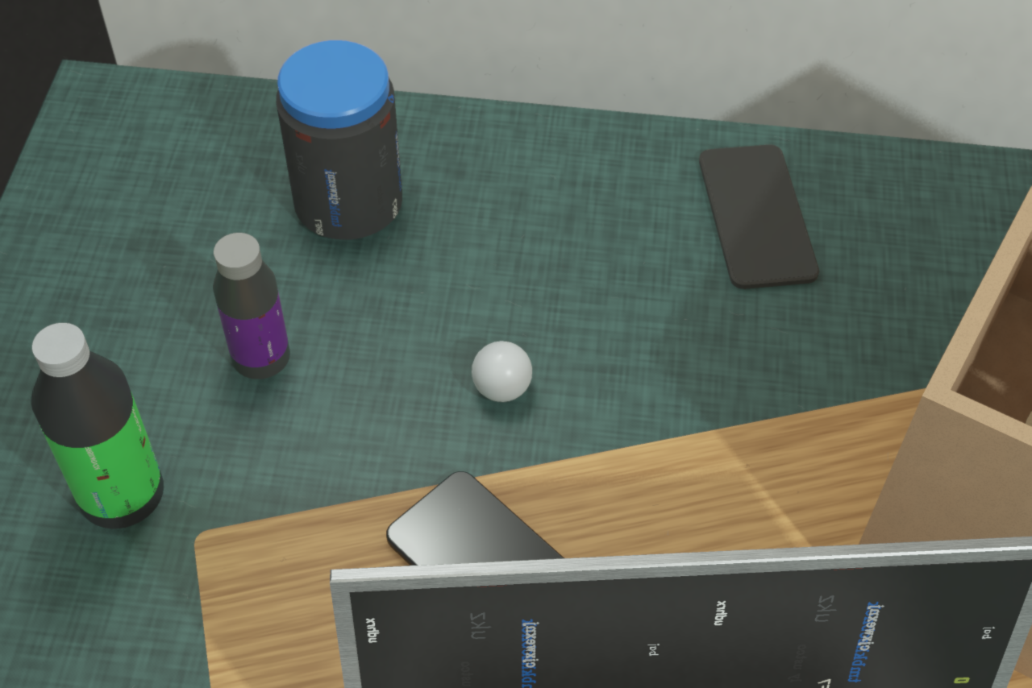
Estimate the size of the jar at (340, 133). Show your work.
Actual size: about 15.1 cm
Opposite edges: (325, 41), (358, 237)
Size in pixels = sqrt((358 - 325)^2 + (237 - 41)^2) = 199 px
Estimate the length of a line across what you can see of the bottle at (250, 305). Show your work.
Actual size: about 4.1 cm
Opposite edges: (219, 313), (279, 298)
Size in pixels = sqrt((279 - 219)^2 + (313 - 298)^2) = 62 px
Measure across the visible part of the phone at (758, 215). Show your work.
Actual size: about 7.1 cm
Opposite edges: (716, 227), (799, 205)
Size in pixels = sqrt((799 - 716)^2 + (227 - 205)^2) = 86 px
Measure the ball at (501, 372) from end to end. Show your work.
Actual size: about 4.2 cm
Opposite edges: (501, 341), (501, 401)
Size in pixels = 401 - 341 = 60 px
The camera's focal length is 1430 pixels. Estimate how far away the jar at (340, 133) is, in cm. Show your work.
Distance = focal length * actual size / size in pixels = 1430 * 15.1 / 199 = 108.5 cm
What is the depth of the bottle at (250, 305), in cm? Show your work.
Distance = focal length * actual size / size in pixels = 1430 * 4.1 / 62 = 94.6 cm
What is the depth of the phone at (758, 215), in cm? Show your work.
Distance = focal length * actual size / size in pixels = 1430 * 7.1 / 86 = 118.1 cm
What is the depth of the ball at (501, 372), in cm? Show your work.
Distance = focal length * actual size / size in pixels = 1430 * 4.2 / 60 = 100.1 cm
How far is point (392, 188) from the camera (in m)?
1.089
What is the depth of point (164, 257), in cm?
109.8
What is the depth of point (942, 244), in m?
1.114
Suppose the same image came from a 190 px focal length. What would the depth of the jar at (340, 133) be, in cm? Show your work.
Distance = focal length * actual size / size in pixels = 190 * 15.1 / 199 = 14.4 cm
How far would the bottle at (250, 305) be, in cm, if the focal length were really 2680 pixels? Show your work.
Distance = focal length * actual size / size in pixels = 2680 * 4.1 / 62 = 177.2 cm
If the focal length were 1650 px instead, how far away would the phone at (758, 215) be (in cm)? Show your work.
Distance = focal length * actual size / size in pixels = 1650 * 7.1 / 86 = 136.2 cm
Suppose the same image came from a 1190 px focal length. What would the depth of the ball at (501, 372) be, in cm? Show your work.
Distance = focal length * actual size / size in pixels = 1190 * 4.2 / 60 = 83.3 cm
